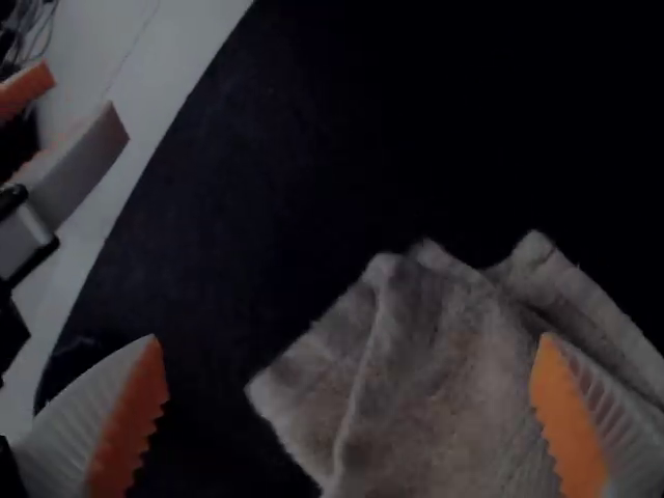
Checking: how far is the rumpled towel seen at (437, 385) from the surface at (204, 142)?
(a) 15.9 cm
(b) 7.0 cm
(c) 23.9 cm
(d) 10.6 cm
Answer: c
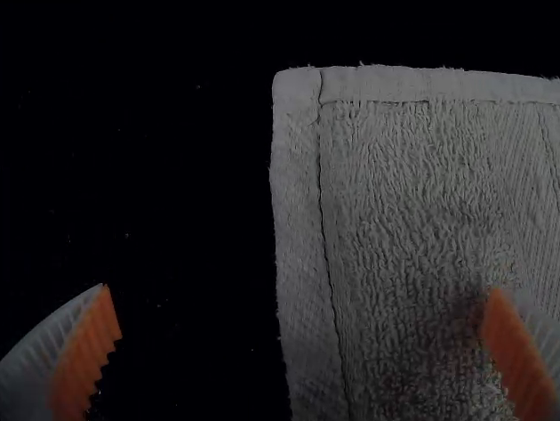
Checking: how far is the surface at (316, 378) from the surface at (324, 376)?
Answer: 0.2 cm
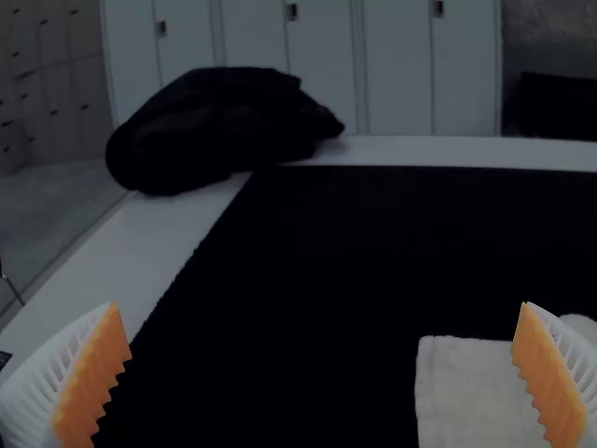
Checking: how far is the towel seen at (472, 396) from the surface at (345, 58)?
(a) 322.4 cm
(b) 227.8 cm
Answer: a
